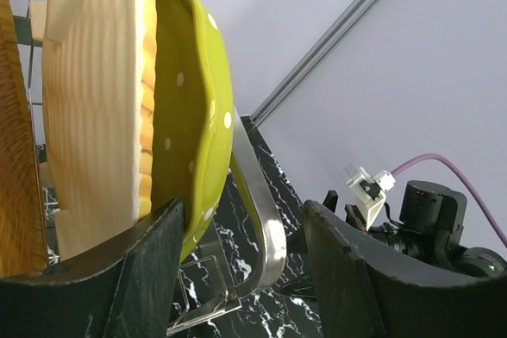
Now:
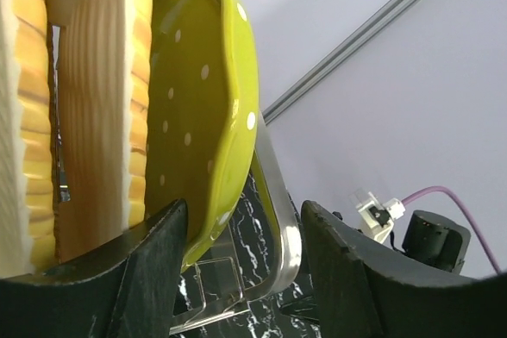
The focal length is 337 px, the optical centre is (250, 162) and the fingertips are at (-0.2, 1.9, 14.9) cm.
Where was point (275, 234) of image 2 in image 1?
[257, 227]
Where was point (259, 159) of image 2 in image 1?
[236, 156]
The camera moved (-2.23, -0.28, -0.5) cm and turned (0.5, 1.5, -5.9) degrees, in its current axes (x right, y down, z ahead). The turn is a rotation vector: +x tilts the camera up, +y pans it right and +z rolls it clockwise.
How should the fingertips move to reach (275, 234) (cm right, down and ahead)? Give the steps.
Same point in image 1: (257, 227)
Lens distortion: small
Corrected for the turn = (257, 227) rotated by (-0.5, -1.5, 5.9) degrees = (241, 230)
Shift in x = 241 − 275 = -34 px
Pixels from centre = 241 − 250 = -9 px
Depth = (focal length × move right − pixels from centre × move ahead) ÷ shift = (337 × (-2.23) − (-9) × (-0.5)) ÷ (-34) = (-751.51 − 4.5) ÷ (-34) = -756.01 ÷ (-34) = 22.2 cm
Right of the camera = (x − centre x) × depth ÷ focal length = (275 − 250) × 22.2 ÷ 337 = 1.6 cm
Down from the camera = (y − centre y) × depth ÷ focal length = (234 − 162) × 22.2 ÷ 337 = 4.7 cm
Offset = (right, down, depth) − fingertips = (1.6, 4.7, 22.2) − (-0.2, 1.9, 14.9) = (1.8, 2.8, 7.3) cm
Would closing now pinch that exact spot? no
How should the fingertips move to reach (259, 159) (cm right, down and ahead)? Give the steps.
Same point in image 1: (236, 156)
Lens distortion: small
Corrected for the turn = (236, 156) rotated by (-0.5, -1.5, 5.9) degrees = (228, 157)
Shift in x = 228 − 259 = -31 px
Pixels from centre = 228 − 250 = -22 px
Depth = (focal length × move right − pixels from centre × move ahead) ÷ shift = (337 × (-2.23) − (-22) × (-0.5)) ÷ (-31) = (-751.51 − 11) ÷ (-31) = -762.51 ÷ (-31) = 24.6 cm
Right of the camera = (x − centre x) × depth ÷ focal length = (259 − 250) × 24.6 ÷ 337 = 0.7 cm
Down from the camera = (y − centre y) × depth ÷ focal length = (159 − 162) × 24.6 ÷ 337 = -0.2 cm
Offset = (right, down, depth) − fingertips = (0.7, -0.2, 24.6) − (-0.2, 1.9, 14.9) = (0.9, -2.1, 9.7) cm
Would closing now pinch that exact spot? no
